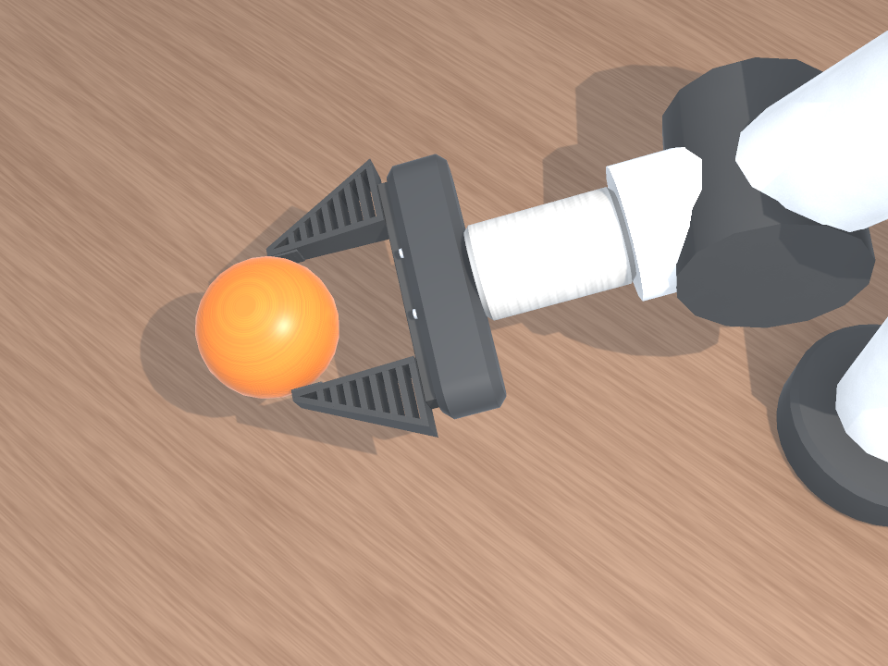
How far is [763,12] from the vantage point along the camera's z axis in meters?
0.837

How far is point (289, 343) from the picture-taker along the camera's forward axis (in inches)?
20.86

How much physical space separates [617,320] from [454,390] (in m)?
0.206

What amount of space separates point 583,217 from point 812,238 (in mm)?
107

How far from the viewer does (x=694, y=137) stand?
20.74 inches

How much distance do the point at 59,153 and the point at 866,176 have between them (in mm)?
540

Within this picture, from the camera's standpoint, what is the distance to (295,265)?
1.811 feet

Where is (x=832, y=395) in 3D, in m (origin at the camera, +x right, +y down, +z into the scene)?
(0.227, 0.036, 0.633)

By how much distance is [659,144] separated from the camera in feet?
2.520

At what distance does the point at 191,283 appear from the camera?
2.294 feet

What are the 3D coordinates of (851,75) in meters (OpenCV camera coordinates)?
(0.164, -0.104, 0.435)

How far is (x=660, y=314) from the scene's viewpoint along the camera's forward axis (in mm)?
698

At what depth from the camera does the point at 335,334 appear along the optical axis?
1.817 feet

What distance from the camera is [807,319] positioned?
547mm

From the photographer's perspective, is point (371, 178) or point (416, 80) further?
point (416, 80)

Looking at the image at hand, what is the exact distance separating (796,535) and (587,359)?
0.528 feet

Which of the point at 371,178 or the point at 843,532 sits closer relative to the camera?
the point at 371,178

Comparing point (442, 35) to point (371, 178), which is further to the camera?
point (442, 35)

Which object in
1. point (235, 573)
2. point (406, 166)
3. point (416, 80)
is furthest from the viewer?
point (416, 80)

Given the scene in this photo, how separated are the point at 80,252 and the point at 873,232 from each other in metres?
0.531

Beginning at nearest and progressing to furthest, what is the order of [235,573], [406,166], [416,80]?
1. [406,166]
2. [235,573]
3. [416,80]

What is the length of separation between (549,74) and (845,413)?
33.4 cm

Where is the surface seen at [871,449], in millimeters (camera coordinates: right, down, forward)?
(241, 65, 609)
